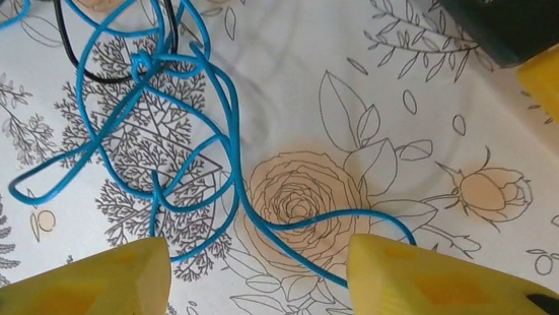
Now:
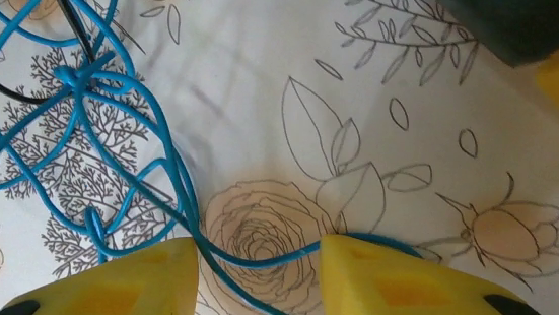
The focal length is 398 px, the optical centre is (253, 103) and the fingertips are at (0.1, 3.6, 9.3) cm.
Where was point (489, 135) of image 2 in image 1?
[474, 119]
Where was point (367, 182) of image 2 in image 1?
[384, 153]
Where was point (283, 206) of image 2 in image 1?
[317, 172]
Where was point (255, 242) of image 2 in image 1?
[292, 201]
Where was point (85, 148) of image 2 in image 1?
[142, 124]
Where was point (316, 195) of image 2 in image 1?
[343, 163]
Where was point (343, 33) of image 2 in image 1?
[369, 39]
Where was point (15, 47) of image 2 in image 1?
[80, 34]
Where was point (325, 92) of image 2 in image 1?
[354, 84]
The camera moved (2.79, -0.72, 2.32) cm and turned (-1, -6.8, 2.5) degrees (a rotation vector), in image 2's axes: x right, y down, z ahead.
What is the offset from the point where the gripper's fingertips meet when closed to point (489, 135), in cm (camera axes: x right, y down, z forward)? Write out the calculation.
Same point in image 1: (474, 119)
Lens distortion: small
Without the rotation = (474, 119) rotated by (1, 6.8, -2.5) degrees = (541, 102)
Shift in x = 541 - 489 = 52 px
Pixels from centre = 541 - 253 = 288 px
Depth = (focal length · move right - pixels from centre · move ahead) / shift = (398 · 2.79 - 288 · 2.32) / 52 = (1110.42 - 668.16) / 52 = 442.26 / 52 = 8.5 cm
Right of the camera = (x - centre x) · depth / focal length = (489 - 253) · 8.5 / 398 = 5.0 cm
Down from the camera = (y - centre y) · depth / focal length = (135 - 103) · 8.5 / 398 = 0.7 cm
From the fingertips = (right, down, depth) - fingertips = (5.0, 0.7, 8.5) - (0.1, 3.6, 9.3) = (4.9, -2.9, -0.8) cm
Would the fingertips close on that exact spot? no
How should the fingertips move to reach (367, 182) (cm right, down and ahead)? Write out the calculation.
Same point in image 1: (384, 153)
Lens distortion: small
Without the rotation = (384, 153) rotated by (1, 6.8, -2.5) degrees = (440, 141)
Shift in x = 440 - 367 = 73 px
Pixels from centre = 440 - 253 = 187 px
Depth = (focal length · move right - pixels from centre · move ahead) / shift = (398 · 2.79 - 187 · 2.32) / 73 = (1110.42 - 433.84) / 73 = 676.58 / 73 = 9.3 cm
Right of the camera = (x - centre x) · depth / focal length = (367 - 253) · 9.3 / 398 = 2.7 cm
Down from the camera = (y - centre y) · depth / focal length = (182 - 103) · 9.3 / 398 = 1.8 cm
From the fingertips = (right, down, depth) - fingertips = (2.7, 1.8, 9.3) - (0.1, 3.6, 9.3) = (2.6, -1.8, 0.0) cm
Would the fingertips close on that exact spot? maybe
